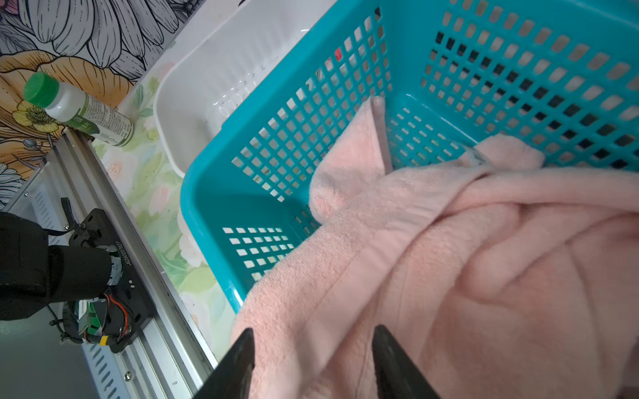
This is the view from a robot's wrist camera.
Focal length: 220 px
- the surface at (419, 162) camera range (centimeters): 23
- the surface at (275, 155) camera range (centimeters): 20
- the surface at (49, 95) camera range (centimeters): 28
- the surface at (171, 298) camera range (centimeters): 29
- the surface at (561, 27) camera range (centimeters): 13
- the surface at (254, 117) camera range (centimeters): 17
